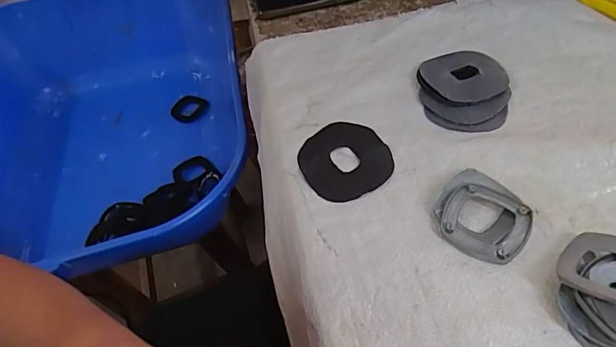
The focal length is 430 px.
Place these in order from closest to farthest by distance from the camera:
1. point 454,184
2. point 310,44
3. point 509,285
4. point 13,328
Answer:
point 13,328 → point 509,285 → point 454,184 → point 310,44

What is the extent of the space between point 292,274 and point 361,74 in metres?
0.22

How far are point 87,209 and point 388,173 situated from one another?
644mm

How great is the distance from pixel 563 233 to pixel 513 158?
2.96 inches

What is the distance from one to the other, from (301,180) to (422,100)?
0.473ft

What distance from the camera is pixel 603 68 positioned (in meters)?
0.41

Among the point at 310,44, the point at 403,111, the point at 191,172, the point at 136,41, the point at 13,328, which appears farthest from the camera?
the point at 136,41

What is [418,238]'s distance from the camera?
1.054 feet

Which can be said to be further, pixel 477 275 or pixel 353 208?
pixel 353 208

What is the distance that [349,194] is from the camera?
0.35 metres

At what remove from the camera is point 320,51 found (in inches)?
18.95

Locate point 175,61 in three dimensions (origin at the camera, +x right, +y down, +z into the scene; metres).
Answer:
(-0.272, -0.233, 0.907)

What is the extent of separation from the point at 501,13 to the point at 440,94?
17.0 centimetres

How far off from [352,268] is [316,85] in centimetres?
21.2

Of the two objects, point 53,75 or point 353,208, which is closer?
point 353,208

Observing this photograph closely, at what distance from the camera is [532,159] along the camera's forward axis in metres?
0.34

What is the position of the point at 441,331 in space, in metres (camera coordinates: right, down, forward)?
(0.089, 0.104, 0.277)

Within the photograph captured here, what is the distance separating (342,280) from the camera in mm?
309

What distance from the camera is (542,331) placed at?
0.875 ft

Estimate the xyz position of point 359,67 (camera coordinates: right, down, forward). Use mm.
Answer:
(57, -115, 455)

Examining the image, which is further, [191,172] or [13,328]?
[191,172]

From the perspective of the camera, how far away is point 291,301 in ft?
1.15

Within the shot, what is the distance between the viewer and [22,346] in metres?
0.26
